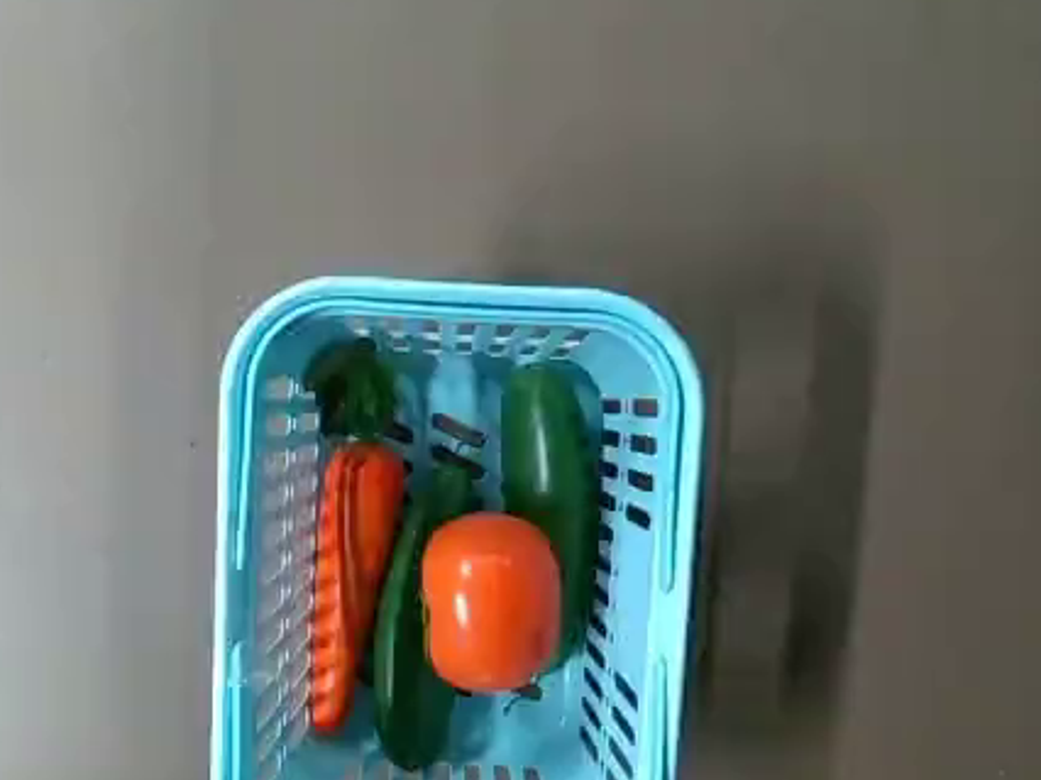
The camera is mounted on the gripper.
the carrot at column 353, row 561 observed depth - 50.8 centimetres
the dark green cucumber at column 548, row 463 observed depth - 50.4 centimetres
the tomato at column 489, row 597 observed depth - 44.6 centimetres
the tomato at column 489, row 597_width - 6.6 centimetres
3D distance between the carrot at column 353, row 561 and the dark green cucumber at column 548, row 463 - 11.7 centimetres
